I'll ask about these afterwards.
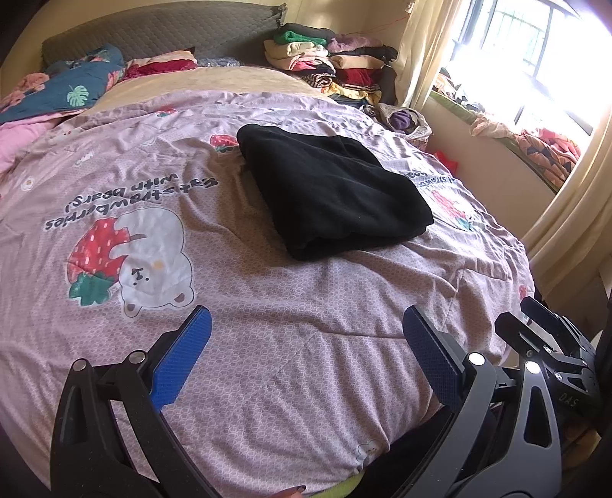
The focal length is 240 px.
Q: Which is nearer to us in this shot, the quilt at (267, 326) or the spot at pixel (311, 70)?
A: the quilt at (267, 326)
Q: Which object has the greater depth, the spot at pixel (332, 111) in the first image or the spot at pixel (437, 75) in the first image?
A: the spot at pixel (437, 75) in the first image
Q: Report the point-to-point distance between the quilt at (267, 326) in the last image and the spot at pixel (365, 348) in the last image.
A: 3.4in
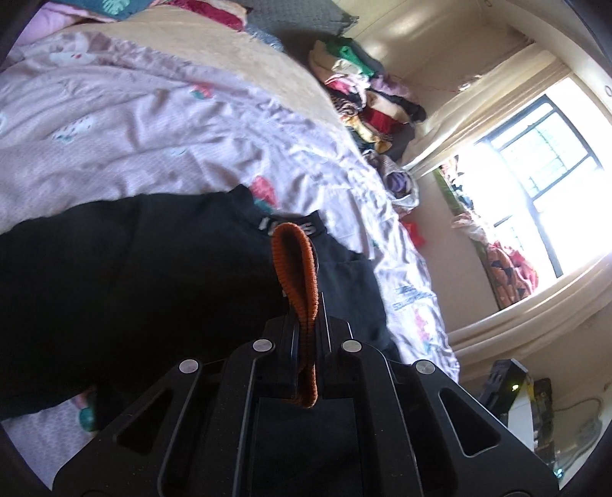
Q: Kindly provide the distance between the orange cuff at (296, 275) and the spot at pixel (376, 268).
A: 14.9in
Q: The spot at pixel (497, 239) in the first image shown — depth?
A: 15.8in
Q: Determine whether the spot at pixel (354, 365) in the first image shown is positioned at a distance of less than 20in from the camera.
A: yes
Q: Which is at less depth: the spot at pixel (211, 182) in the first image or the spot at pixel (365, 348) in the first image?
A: the spot at pixel (365, 348) in the first image
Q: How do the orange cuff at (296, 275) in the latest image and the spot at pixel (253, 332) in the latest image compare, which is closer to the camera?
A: the orange cuff at (296, 275) in the latest image
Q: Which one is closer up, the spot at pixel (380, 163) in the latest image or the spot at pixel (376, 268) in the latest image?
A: the spot at pixel (376, 268) in the latest image
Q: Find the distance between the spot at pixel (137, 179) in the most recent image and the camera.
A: 7.7in
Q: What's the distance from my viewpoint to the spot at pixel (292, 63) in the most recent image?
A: 46.7in
